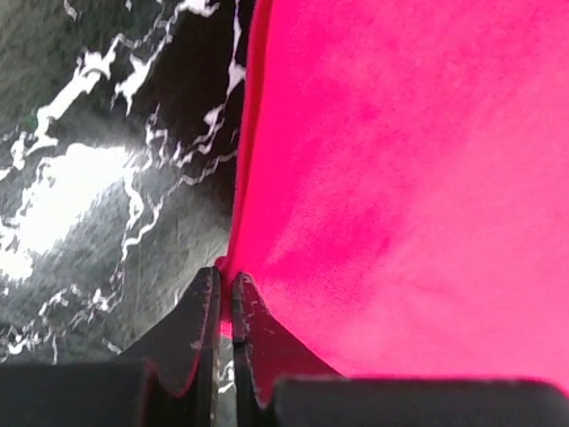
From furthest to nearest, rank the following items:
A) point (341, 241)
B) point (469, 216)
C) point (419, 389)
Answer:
point (469, 216) → point (341, 241) → point (419, 389)

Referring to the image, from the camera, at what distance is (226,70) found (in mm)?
213

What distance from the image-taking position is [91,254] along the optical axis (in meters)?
0.225

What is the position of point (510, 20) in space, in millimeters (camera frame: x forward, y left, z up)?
(227, -96, 82)

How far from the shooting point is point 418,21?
21.4cm

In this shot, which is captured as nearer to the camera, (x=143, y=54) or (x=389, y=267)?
(x=143, y=54)

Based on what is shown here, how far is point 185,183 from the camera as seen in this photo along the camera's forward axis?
8.96 inches

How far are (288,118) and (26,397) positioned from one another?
0.180 metres

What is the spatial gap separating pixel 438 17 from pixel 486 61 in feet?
0.107

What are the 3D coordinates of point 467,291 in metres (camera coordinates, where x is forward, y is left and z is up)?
(0.276, -0.094, -0.040)

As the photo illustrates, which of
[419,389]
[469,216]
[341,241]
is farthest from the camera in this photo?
[469,216]

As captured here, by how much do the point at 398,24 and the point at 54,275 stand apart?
183 millimetres

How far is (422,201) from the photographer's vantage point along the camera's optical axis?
0.246m

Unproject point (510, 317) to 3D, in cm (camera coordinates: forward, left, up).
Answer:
(29.4, -12.4, -5.7)

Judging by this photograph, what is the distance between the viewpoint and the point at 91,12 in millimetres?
185

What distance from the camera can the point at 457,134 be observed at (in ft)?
0.790

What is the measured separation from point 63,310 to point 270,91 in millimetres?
139

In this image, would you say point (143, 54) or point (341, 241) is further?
point (341, 241)

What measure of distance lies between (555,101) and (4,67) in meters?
0.240

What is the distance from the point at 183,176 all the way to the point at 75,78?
0.200ft

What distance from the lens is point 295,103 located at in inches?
8.00

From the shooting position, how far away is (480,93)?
0.238 m

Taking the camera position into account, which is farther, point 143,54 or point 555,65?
point 555,65
